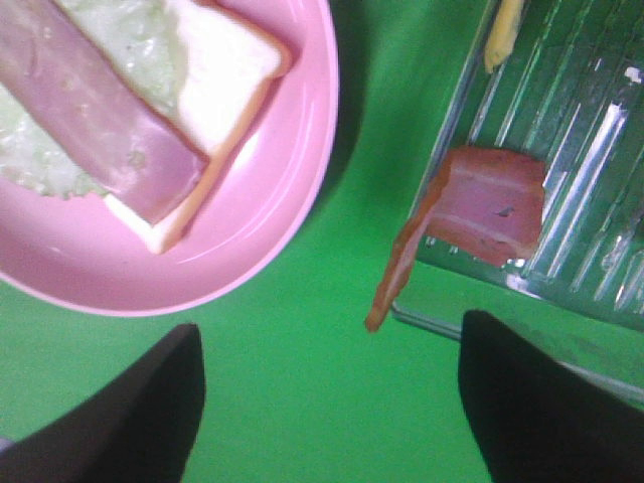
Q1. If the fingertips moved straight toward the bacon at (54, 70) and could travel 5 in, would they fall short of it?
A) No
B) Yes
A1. B

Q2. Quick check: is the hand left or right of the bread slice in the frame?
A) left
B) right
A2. B

